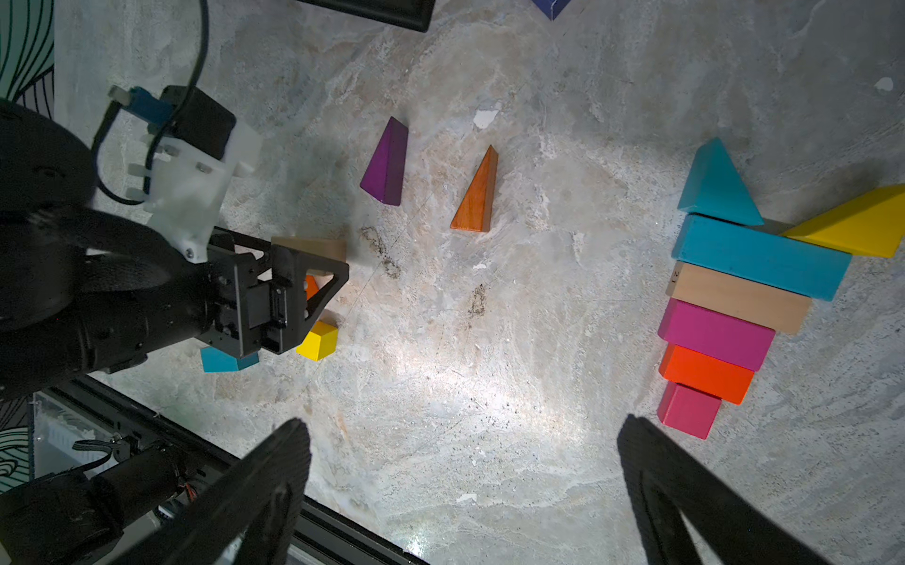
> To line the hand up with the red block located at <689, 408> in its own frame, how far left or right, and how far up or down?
To center the red block located at <689, 408> on the tool axis, the gripper moves 16.1 cm to the right and 8.9 cm down.
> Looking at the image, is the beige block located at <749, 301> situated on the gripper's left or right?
Hmm, right.
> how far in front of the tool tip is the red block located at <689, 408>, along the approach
10.2 cm ahead.
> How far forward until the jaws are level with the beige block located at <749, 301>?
12.3 cm more.
